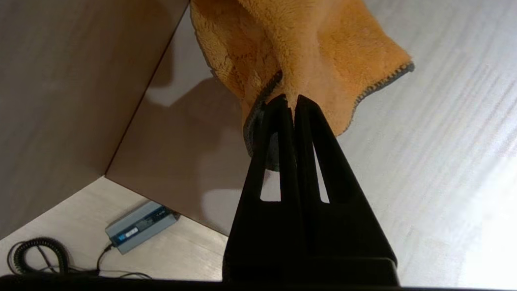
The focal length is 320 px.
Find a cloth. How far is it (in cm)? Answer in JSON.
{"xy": [293, 39], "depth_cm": 13.8}
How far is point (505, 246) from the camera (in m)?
0.255
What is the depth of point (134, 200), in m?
0.240
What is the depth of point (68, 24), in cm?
11.2
